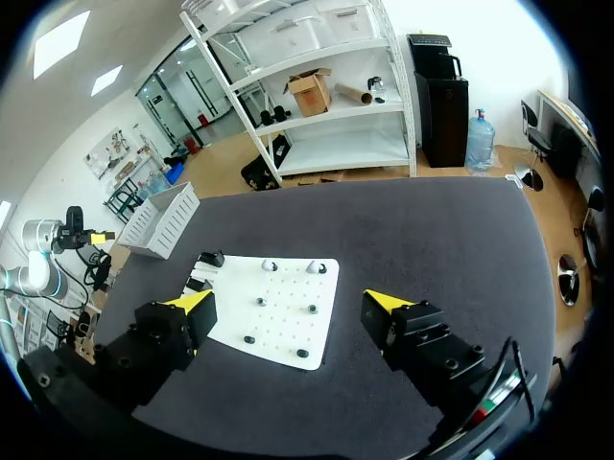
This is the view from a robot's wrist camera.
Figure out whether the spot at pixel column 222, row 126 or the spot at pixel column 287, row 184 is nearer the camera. It looks like the spot at pixel column 287, row 184 is nearer.
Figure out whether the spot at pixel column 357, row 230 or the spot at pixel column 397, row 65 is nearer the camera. It looks like the spot at pixel column 357, row 230 is nearer.
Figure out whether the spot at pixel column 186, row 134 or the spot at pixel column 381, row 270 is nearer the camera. It looks like the spot at pixel column 381, row 270 is nearer.
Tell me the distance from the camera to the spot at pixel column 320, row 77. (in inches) The camera is 41.2in from the spot at pixel column 320, row 77.
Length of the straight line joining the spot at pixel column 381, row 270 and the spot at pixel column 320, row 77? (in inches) 50.4in
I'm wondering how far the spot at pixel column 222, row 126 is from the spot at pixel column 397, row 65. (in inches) About 151.0in apart.
